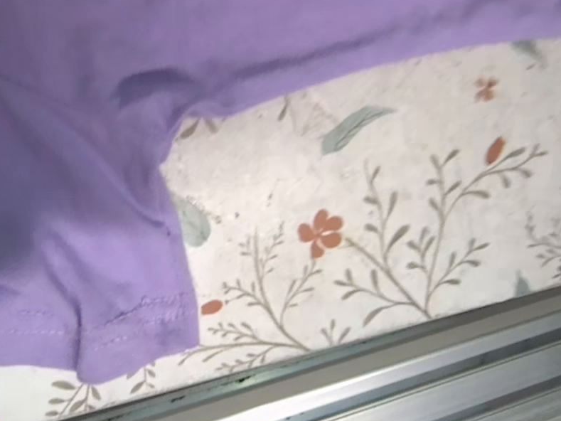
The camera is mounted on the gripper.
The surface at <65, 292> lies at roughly fifteen centimetres from the camera.
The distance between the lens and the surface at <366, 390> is twenty-three centimetres.
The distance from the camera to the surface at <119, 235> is fifteen centimetres.
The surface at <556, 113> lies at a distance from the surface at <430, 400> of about thirteen centimetres.
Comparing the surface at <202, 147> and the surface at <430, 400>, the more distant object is the surface at <430, 400>.
